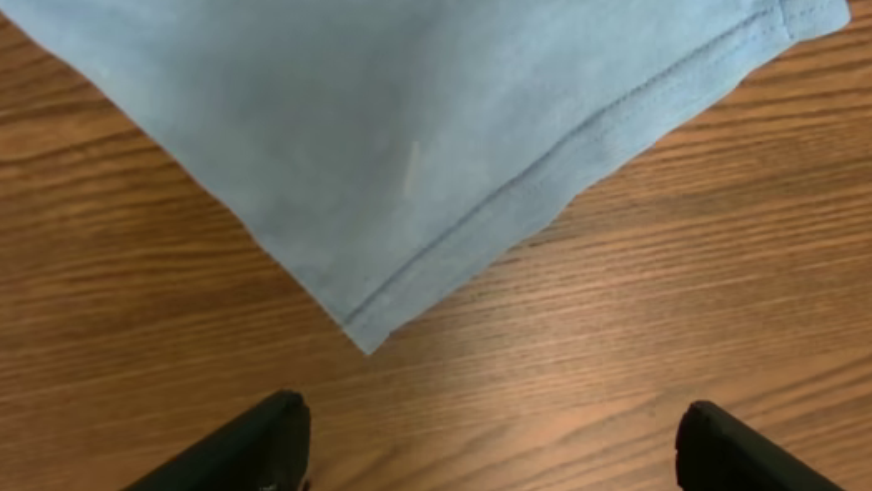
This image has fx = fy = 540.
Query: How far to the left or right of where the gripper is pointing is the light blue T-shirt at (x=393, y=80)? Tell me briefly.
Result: For the light blue T-shirt: 32 mm to the left.
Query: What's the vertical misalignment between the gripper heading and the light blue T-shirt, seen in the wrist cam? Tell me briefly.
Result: 40 mm up in the tool frame.
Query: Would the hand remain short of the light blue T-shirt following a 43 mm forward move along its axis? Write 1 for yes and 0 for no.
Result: 1
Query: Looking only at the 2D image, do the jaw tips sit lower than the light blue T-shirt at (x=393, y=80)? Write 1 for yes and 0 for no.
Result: 1.
